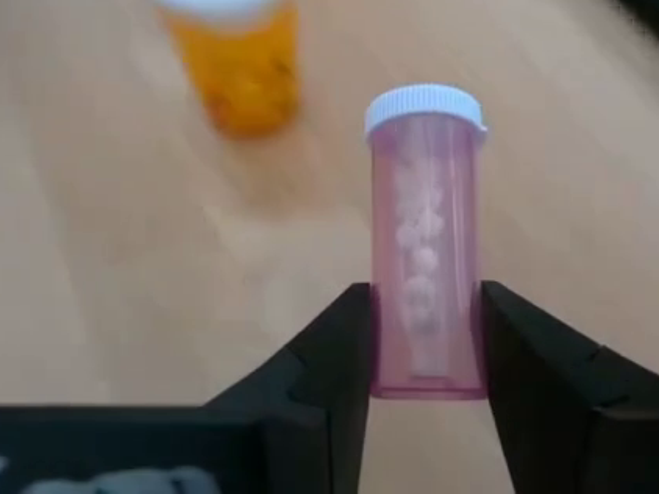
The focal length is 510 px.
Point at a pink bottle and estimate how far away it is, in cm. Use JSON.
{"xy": [423, 118], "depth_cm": 10.1}
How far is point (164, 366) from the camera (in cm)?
15.2
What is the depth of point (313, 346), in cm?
7.5
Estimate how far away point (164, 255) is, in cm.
16.9
